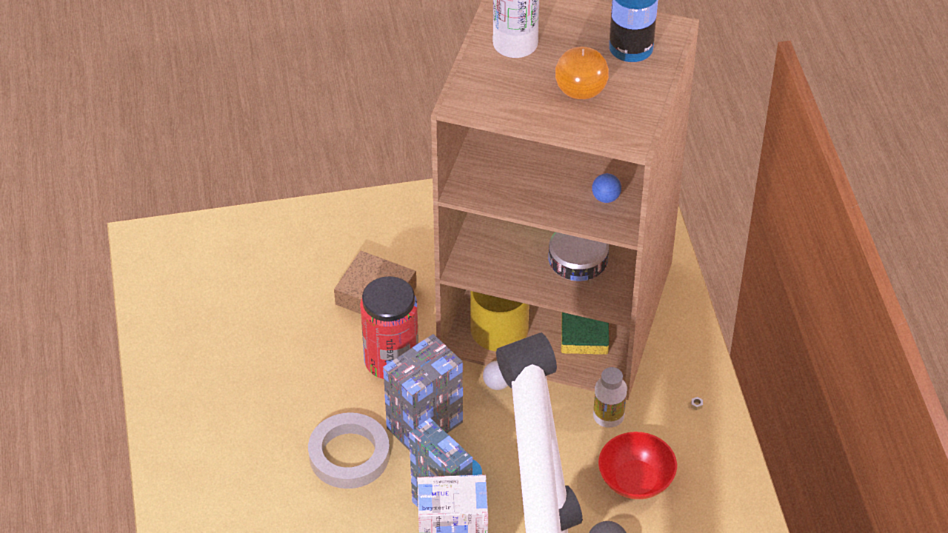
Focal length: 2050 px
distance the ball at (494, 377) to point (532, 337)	0.41 m
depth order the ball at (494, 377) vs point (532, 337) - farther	the ball at (494, 377)
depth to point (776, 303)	3.42 m
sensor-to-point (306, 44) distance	4.63 m
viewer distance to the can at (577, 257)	2.89 m
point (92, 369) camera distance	4.03 m
